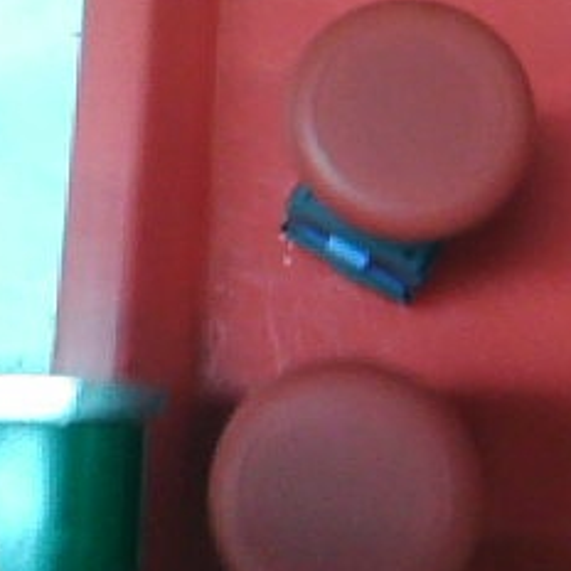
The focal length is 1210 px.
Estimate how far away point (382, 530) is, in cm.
16.9
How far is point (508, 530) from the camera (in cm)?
23.8
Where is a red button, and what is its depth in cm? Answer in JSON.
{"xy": [412, 109], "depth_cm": 18.2}
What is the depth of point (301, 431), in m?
0.171
